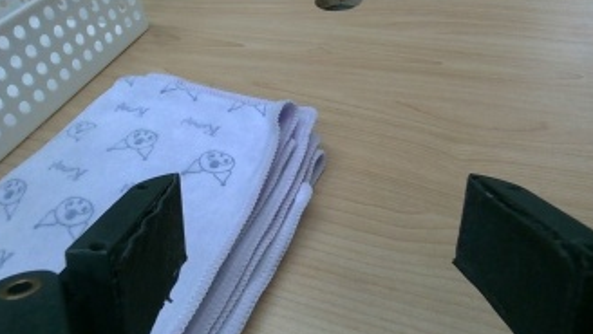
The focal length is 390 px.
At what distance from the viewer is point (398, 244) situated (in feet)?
0.69

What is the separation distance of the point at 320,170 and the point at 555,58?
214mm

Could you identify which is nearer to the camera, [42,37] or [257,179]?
[257,179]

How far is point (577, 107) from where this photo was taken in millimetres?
269

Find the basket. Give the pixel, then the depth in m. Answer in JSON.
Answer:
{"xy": [13, 55], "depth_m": 0.281}

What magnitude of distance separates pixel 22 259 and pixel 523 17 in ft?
1.37

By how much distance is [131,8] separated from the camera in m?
0.38

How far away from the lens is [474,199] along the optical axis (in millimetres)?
90

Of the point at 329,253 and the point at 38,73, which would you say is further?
the point at 38,73

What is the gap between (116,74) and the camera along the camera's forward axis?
356 millimetres

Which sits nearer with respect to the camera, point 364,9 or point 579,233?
point 579,233

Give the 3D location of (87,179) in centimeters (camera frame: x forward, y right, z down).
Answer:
(22.2, -12.0, 0.7)

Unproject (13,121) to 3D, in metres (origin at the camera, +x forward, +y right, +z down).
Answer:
(0.290, -0.214, -0.034)

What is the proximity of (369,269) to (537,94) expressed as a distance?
7.36 inches

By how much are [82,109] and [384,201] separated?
0.846 feet

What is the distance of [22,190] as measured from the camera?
223 mm

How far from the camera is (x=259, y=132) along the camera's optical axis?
245mm

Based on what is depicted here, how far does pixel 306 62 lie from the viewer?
0.34 m
